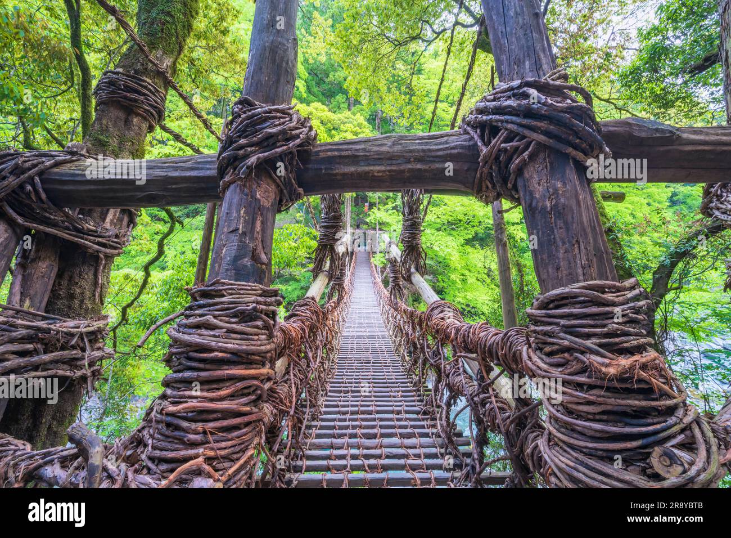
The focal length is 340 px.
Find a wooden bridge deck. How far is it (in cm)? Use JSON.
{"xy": [374, 414], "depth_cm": 443.0}
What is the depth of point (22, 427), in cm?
263.1
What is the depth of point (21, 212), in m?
2.46
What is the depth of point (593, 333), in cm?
153.6
